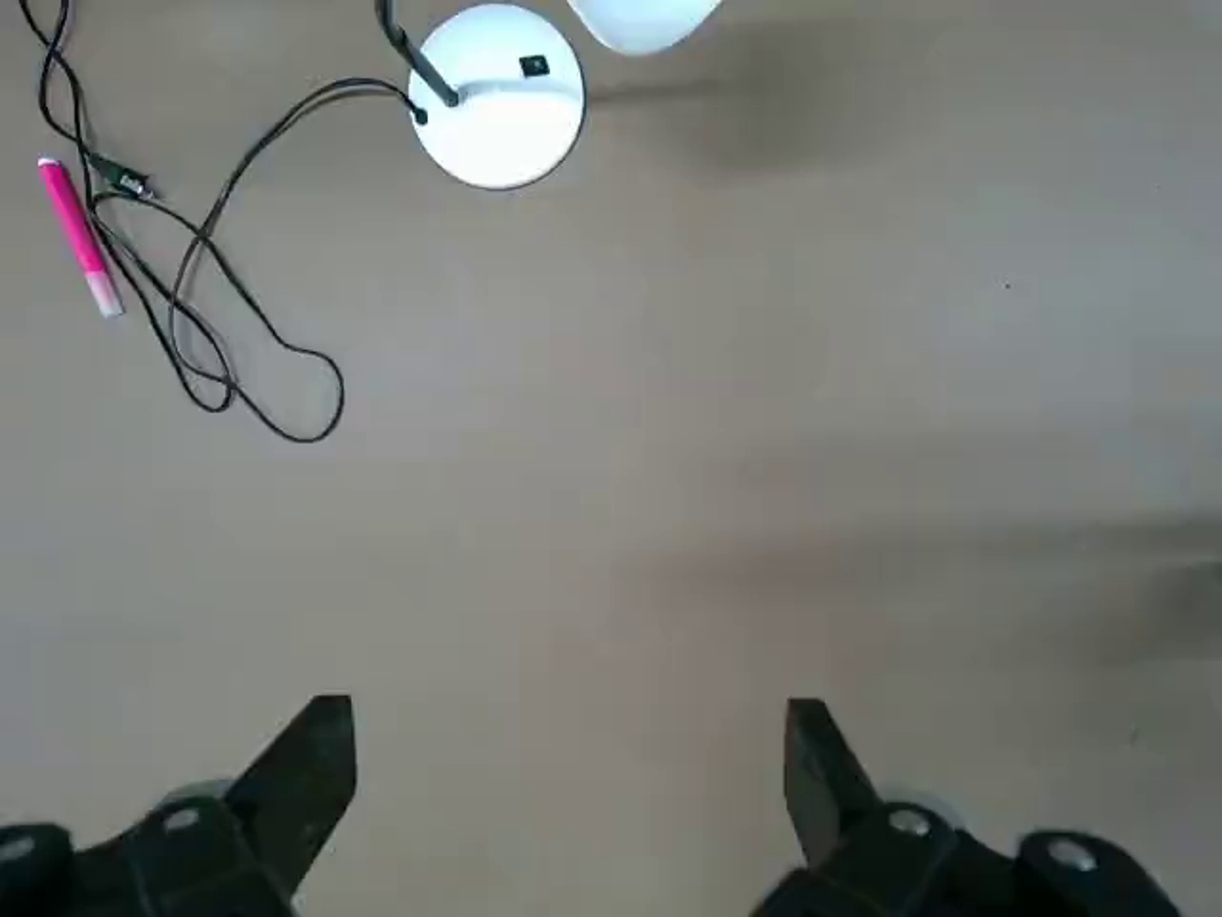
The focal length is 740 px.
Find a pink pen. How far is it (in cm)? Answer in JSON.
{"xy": [58, 180], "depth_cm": 60.3}
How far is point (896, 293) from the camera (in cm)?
59.9
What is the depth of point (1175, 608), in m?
0.616
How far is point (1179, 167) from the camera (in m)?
0.583
